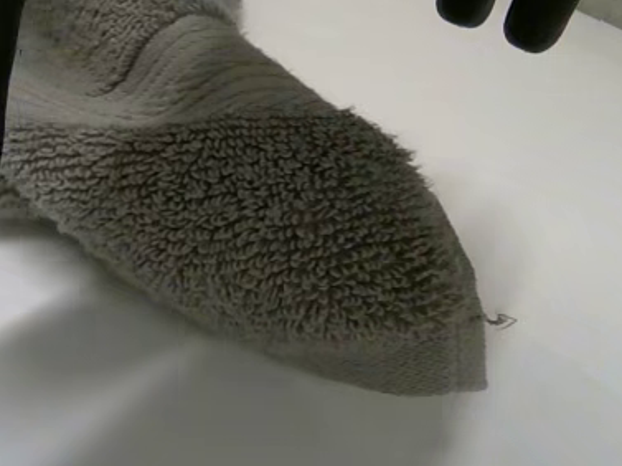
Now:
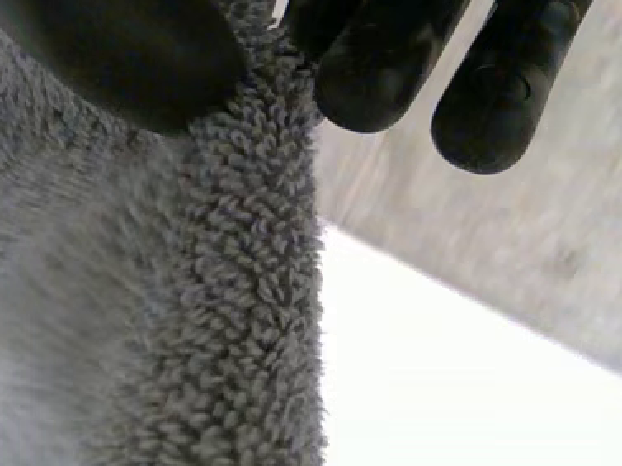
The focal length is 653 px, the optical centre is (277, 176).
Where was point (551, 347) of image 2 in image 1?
out of view
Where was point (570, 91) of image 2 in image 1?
out of view
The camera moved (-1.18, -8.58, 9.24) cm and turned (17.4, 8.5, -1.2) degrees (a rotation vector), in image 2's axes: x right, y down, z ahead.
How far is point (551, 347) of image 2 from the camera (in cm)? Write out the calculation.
Match in image 1: out of view, so can't triangulate
Depth: about 57.8 cm
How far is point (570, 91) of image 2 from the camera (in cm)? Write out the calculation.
Match in image 1: out of view, so can't triangulate
Depth: about 57.5 cm
